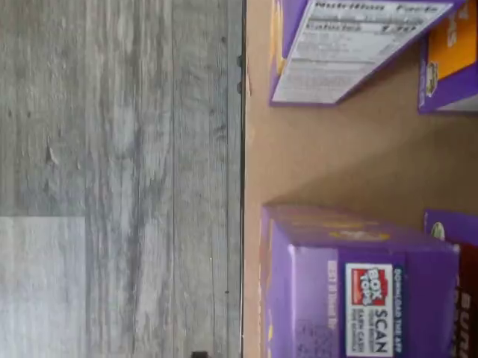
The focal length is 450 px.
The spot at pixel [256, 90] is 0 mm above the table.
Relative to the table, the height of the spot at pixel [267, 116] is 0 mm.
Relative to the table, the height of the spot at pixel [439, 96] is 36 mm.
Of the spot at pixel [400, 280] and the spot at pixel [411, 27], the spot at pixel [400, 280] is higher.
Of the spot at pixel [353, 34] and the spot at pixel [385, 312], the spot at pixel [353, 34] is lower.
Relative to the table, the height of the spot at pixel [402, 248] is 199 mm.
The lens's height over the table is 324 mm.
